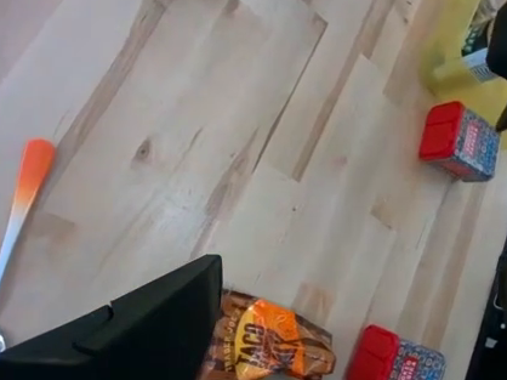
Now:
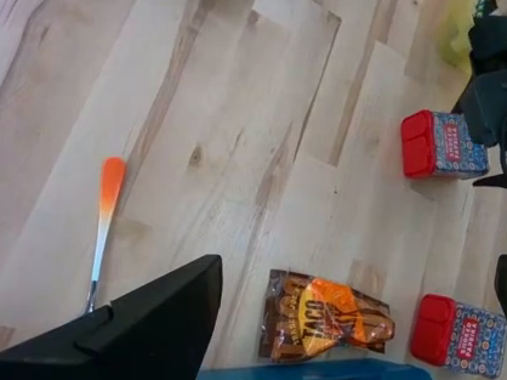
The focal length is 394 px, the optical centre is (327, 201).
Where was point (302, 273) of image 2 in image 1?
[245, 293]
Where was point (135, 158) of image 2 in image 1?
[68, 143]
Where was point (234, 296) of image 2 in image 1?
hidden
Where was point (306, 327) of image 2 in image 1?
[241, 352]
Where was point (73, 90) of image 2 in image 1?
out of view
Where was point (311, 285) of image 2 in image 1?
[253, 307]
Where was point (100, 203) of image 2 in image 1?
[15, 191]
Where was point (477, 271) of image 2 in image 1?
[422, 304]
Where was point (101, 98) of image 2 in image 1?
[34, 66]
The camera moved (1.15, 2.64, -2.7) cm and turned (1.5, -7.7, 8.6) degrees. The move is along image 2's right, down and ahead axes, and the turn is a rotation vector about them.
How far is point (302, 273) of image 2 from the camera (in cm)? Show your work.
In image 1: (245, 293)
Lens distortion: small
Corrected for the turn = (245, 293) rotated by (-1.5, 7.7, -8.6) degrees = (314, 310)
Shift in y = 310 - 273 = 37 px
Pixels from centre = 310 - 201 = 109 px
Depth = (focal length * move down - pixels from centre * move ahead) / shift = (394 * 2.64 - 109 * (-2.7)) / 37 = (1040.16 - (-294.3)) / 37 = 1334.46 / 37 = 36.1 cm
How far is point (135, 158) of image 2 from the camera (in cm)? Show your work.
In image 1: (68, 143)
Lens distortion: small
Corrected for the turn = (68, 143) rotated by (-1.5, 7.7, -8.6) degrees = (134, 190)
Shift in y = 190 - 158 = 32 px
Pixels from centre = 190 - 201 = -11 px
Depth = (focal length * move down - pixels from centre * move ahead) / shift = (394 * 2.64 - (-11) * (-2.7)) / 32 = (1040.16 - 29.7) / 32 = 1010.46 / 32 = 31.6 cm
